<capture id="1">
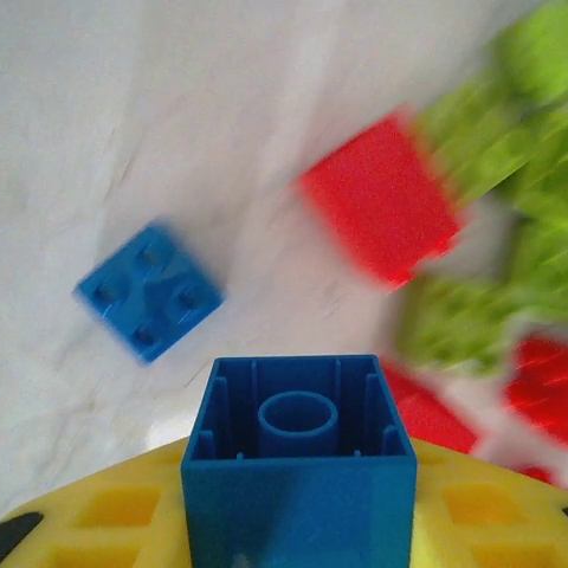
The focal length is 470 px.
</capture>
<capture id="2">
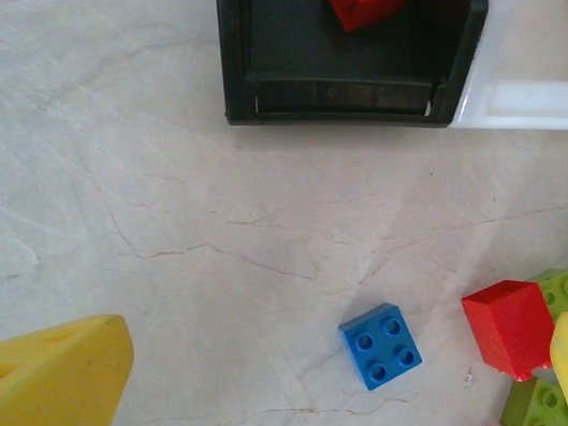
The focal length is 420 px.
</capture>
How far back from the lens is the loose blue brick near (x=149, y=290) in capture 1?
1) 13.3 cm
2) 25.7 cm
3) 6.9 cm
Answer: 1)
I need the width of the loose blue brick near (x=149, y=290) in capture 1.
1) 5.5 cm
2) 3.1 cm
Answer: 2)
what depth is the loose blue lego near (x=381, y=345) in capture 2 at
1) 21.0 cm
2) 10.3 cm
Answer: 1)
